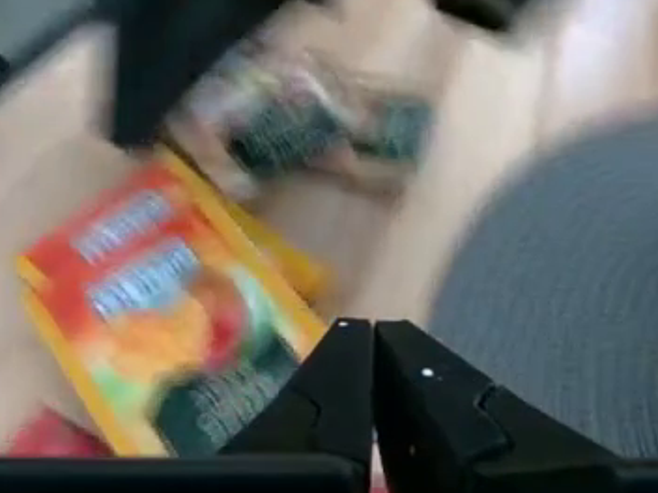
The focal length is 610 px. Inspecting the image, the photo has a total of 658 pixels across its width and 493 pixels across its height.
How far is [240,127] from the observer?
252 millimetres

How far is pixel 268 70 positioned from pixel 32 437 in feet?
0.607

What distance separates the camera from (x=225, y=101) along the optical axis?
0.262m

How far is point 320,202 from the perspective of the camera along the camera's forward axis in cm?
23.6

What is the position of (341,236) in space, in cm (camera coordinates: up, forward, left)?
(0.4, 22.6, -0.4)

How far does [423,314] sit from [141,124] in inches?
4.24

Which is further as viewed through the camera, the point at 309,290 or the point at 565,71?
the point at 565,71

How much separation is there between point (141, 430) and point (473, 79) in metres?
0.227

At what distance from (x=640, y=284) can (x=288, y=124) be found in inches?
5.80

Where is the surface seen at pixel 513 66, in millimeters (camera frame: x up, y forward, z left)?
(92, 310, -93)

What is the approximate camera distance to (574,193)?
0.249 meters

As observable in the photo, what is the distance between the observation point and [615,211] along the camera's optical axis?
24.2 cm

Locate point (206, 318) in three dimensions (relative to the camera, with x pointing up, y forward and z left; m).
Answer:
(-0.021, 0.179, 0.036)

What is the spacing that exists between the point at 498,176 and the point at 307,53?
0.118 m

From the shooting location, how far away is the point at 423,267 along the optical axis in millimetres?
218

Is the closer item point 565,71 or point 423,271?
point 423,271

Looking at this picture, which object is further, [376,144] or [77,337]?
[376,144]

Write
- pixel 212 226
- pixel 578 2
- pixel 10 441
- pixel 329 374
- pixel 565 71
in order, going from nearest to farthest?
pixel 329 374, pixel 10 441, pixel 212 226, pixel 565 71, pixel 578 2

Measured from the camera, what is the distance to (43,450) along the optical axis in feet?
0.537

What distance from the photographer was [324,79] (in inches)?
11.09

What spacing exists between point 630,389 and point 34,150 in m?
0.238

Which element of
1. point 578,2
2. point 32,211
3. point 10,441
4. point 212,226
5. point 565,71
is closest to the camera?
point 10,441

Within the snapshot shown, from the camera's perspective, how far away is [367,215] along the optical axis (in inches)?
9.20
